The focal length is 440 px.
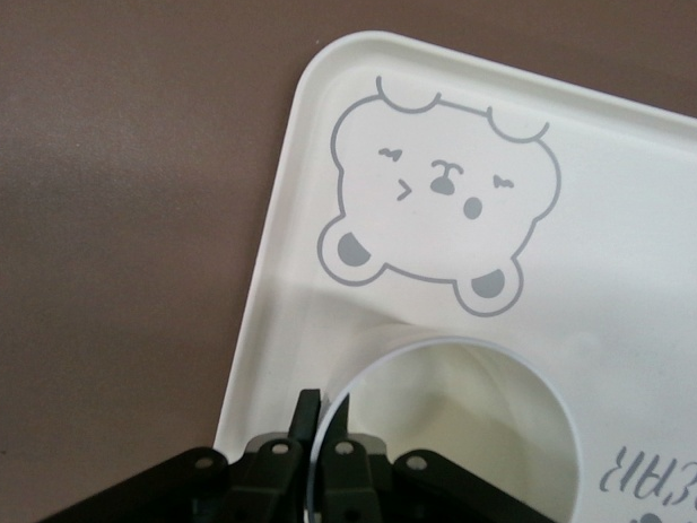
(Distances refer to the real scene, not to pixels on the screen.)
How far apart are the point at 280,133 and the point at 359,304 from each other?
8.3 centimetres

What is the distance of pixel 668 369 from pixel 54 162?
0.962 feet

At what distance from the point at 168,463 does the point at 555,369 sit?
16.8 cm

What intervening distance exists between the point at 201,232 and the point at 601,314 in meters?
0.185

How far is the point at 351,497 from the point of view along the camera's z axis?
91mm

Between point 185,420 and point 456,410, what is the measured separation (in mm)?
122

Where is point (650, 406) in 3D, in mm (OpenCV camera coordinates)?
(143, 68, 204)

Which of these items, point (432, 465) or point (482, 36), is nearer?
point (432, 465)

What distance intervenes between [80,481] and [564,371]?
22.8cm

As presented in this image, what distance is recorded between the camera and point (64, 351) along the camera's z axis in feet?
0.637

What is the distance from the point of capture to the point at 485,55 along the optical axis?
193 millimetres

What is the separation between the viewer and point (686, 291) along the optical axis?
0.201m

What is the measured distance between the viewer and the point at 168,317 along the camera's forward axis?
195mm

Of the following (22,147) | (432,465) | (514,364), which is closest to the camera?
(432,465)

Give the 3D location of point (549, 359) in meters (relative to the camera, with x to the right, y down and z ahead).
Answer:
(0.093, 0.045, 0.200)

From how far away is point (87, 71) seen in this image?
187mm

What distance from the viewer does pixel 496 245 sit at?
195mm

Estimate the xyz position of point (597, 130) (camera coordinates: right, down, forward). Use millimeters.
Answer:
(111, -58, 193)

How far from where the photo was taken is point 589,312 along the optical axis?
7.85 inches

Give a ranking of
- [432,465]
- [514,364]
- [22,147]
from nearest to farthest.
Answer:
1. [432,465]
2. [514,364]
3. [22,147]

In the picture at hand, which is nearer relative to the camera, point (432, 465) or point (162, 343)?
point (432, 465)

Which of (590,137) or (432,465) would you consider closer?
(432,465)

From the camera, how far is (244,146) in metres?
0.191
